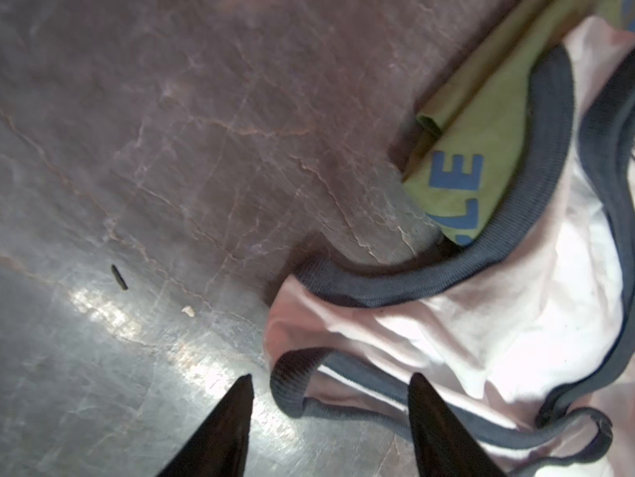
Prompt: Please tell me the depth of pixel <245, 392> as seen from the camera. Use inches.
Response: Approx. 3.5 inches.

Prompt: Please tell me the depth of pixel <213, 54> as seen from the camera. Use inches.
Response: Approx. 4.4 inches.

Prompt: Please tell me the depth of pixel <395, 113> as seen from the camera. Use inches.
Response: Approx. 5.5 inches.

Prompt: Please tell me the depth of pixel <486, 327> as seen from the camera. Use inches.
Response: Approx. 5.4 inches.

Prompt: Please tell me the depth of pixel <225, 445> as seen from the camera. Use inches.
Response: Approx. 2.9 inches.

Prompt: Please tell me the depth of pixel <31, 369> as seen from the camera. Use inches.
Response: Approx. 4.5 inches.

